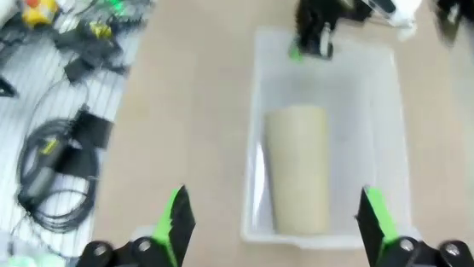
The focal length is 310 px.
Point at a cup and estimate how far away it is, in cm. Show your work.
Pixel: (297, 163)
Endpoints: (295, 105), (298, 235)
Span in the image = √((298 - 295)² + (235 - 105)²) = 130 px
Real span ≈ 15.9 cm
Distance from the camera = focal length × real span / span in the image = 310 × 15.9 / 130 = 37.9 cm
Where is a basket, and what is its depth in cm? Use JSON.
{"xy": [256, 145], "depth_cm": 44.7}
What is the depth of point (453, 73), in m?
1.663
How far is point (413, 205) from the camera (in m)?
0.432
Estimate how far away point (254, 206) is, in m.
0.409
